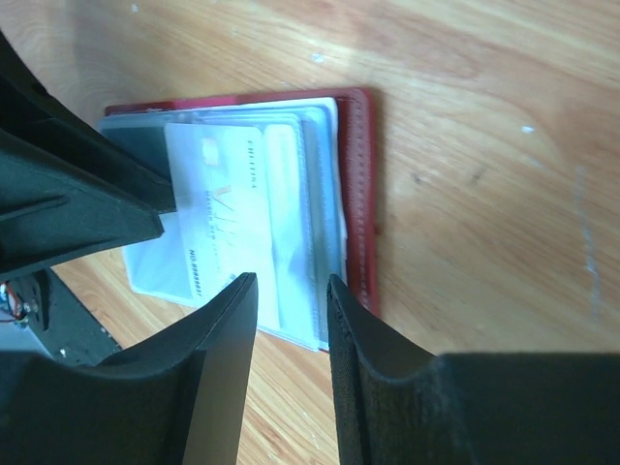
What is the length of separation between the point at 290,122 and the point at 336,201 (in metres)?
0.030

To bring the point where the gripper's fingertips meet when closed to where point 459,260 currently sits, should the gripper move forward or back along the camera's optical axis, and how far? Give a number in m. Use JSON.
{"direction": "back", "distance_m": 0.019}

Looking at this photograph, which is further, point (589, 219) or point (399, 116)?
point (399, 116)

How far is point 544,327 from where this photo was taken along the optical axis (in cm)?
12.1

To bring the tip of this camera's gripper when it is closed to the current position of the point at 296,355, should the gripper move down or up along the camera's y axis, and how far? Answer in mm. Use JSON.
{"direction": "down", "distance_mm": 38}

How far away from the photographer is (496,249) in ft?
0.401

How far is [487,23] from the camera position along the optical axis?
0.106 metres

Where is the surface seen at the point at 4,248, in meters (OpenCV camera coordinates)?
(-0.125, 0.007, 0.168)

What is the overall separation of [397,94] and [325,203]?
4.3cm

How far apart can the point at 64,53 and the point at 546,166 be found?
0.255 m

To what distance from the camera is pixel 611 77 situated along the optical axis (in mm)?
95

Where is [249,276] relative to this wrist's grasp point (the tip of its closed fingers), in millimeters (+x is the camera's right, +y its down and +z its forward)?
(-13, -4, -10)

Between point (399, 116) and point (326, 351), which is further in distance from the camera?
point (326, 351)

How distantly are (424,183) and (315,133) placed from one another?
0.127 feet

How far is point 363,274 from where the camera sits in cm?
15.0

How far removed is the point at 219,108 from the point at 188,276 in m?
0.083

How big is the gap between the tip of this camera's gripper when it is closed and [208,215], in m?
0.053

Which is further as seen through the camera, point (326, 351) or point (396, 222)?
point (326, 351)

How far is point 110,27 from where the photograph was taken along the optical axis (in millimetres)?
201

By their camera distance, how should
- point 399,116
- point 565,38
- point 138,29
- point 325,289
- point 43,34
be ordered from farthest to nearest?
point 43,34 → point 138,29 → point 325,289 → point 399,116 → point 565,38

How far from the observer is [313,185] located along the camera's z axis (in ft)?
0.468

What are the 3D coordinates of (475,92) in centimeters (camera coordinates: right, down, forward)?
(4.5, -3.8, 11.3)

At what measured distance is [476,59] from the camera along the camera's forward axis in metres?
0.110

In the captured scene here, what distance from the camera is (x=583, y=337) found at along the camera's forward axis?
11.5cm

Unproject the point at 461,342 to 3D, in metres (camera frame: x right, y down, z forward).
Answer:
(0.050, 0.036, 0.138)

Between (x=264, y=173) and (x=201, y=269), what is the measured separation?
66 mm

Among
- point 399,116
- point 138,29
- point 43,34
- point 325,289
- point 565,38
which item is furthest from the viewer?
point 43,34
